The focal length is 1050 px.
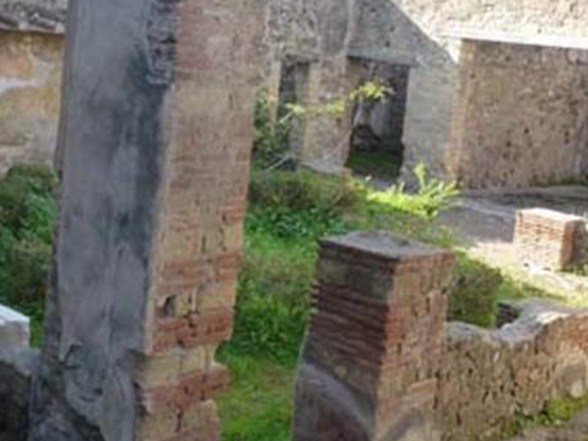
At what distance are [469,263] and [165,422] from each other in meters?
5.64

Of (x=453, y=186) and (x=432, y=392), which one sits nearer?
(x=432, y=392)

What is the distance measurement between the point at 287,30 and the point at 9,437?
47.2ft

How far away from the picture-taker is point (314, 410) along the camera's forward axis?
17.4ft

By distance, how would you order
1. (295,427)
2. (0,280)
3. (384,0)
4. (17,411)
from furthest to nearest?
(384,0) → (0,280) → (295,427) → (17,411)

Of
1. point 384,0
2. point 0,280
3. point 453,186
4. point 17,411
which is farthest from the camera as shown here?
point 384,0

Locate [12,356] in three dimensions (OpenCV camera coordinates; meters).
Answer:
(-1.28, 0.62, 4.72)

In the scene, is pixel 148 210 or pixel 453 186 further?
pixel 453 186

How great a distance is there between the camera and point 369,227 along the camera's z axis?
11.5 meters

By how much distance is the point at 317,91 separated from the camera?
18770mm

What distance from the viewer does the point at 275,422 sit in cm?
636

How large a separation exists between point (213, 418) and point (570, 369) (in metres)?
3.86

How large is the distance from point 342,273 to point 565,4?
1205cm

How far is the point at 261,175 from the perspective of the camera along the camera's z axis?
39.5 feet

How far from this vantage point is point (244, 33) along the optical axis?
398cm

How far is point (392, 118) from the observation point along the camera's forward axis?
2248cm

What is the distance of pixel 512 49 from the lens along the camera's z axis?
746 inches

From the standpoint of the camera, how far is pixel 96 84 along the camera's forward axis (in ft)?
13.1

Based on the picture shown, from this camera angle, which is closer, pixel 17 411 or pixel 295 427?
pixel 17 411

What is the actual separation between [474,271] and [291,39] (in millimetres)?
10203

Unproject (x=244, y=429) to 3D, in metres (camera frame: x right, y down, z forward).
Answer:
(-0.29, 1.20, 6.15)

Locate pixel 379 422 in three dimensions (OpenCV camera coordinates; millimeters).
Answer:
(400, 959, 5171)

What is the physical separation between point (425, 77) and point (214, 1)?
48.2 feet
